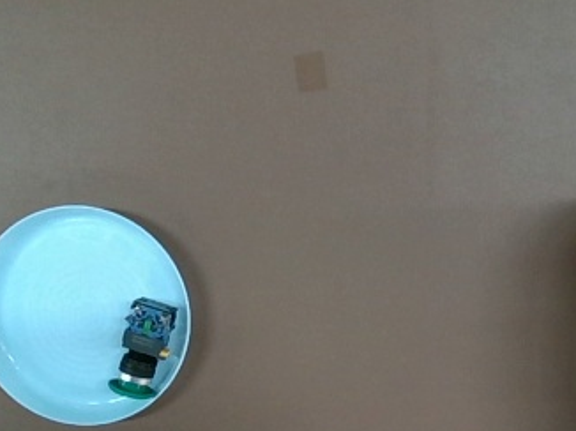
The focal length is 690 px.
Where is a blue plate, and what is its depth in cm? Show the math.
Position in the image: (59, 283)
Edge pixels: (5, 390), (155, 240)
Size in pixels = sqrt((155 - 5)^2 + (390 - 240)^2) = 212 px
Real size ≈ 18.3 cm
Distance = focal length * real size / size in pixels = 690 * 18.3 / 212 = 59.6 cm
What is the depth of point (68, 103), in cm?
56.3
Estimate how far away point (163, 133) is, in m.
0.56
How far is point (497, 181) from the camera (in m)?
0.56
